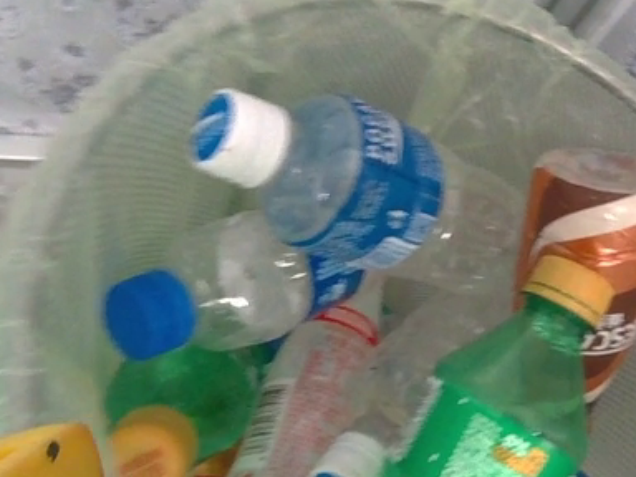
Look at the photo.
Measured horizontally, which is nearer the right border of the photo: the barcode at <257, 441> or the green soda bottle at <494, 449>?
the green soda bottle

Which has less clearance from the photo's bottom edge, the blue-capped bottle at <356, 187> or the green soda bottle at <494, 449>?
the green soda bottle

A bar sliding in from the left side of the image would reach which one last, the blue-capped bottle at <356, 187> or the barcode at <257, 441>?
the blue-capped bottle

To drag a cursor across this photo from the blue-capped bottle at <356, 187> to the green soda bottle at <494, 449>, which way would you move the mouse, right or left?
right

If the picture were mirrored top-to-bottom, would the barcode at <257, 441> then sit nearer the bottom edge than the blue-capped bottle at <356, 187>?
no

